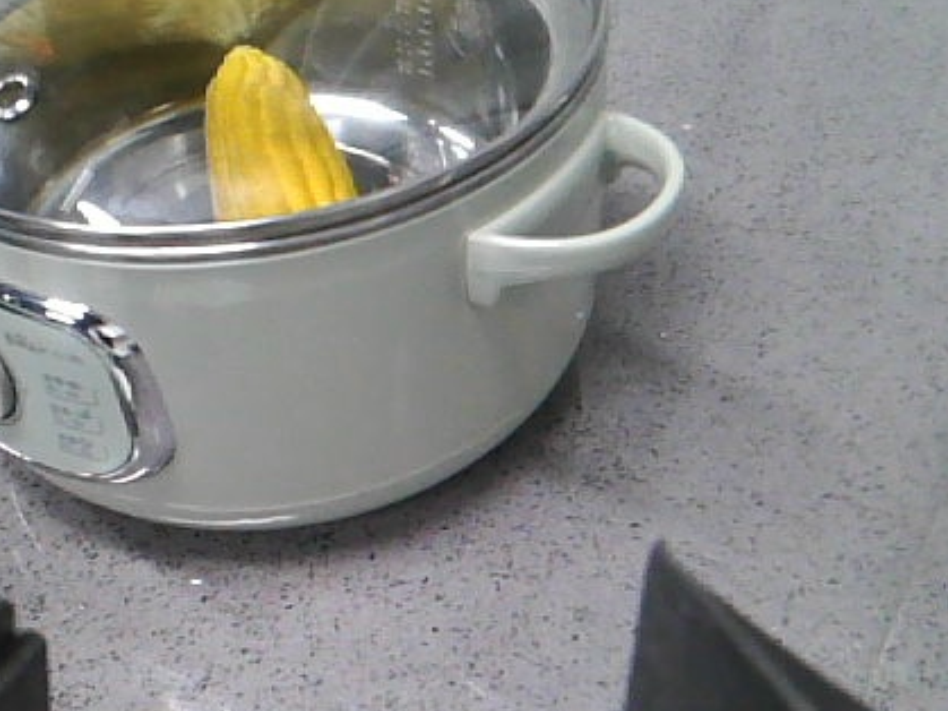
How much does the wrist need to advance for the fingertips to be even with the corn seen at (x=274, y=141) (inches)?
~11.4in

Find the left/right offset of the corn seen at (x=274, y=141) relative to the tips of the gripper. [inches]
left 0.7in

